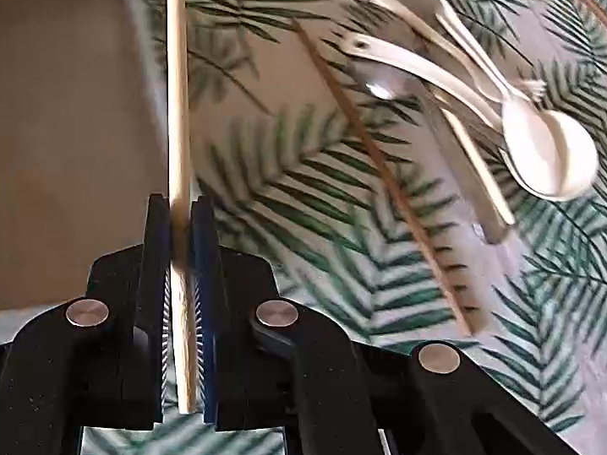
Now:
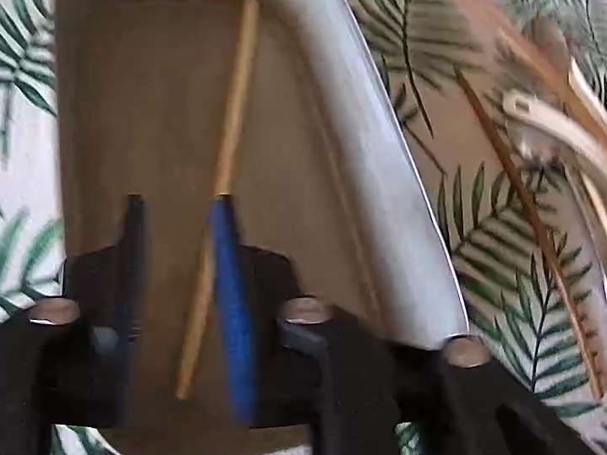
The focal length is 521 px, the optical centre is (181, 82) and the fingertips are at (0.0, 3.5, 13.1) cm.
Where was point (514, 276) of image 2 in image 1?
[345, 206]
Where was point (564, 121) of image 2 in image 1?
[414, 57]
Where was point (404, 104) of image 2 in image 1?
[229, 55]
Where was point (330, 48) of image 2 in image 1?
[130, 16]
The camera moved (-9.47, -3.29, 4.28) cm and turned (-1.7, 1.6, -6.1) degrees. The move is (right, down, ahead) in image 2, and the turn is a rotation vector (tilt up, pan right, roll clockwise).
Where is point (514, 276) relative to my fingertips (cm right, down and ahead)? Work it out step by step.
Same point in image 1: (345, 206)
Lens distortion: too large to triangulate
Estimated depth ≈ 20.2 cm
Right of the camera ≈ 16.2 cm
Down from the camera ≈ 9.4 cm
From the fingertips = (right, down, depth) − fingertips = (16.2, 9.4, 20.2) − (0.0, 3.5, 13.1) = (16.2, 5.9, 7.1) cm
Is that point where the fingertips would close? no
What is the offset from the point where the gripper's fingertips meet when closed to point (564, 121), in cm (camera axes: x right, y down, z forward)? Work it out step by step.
Same point in image 1: (414, 57)
Lens distortion: too large to triangulate
Estimated depth ≈ 23.2 cm
Right of the camera ≈ 21.3 cm
Down from the camera ≈ 2.2 cm
From the fingertips = (right, down, depth) − fingertips = (21.3, 2.2, 23.2) − (0.0, 3.5, 13.1) = (21.3, -1.3, 10.1) cm
Is that point where the fingertips would close? no
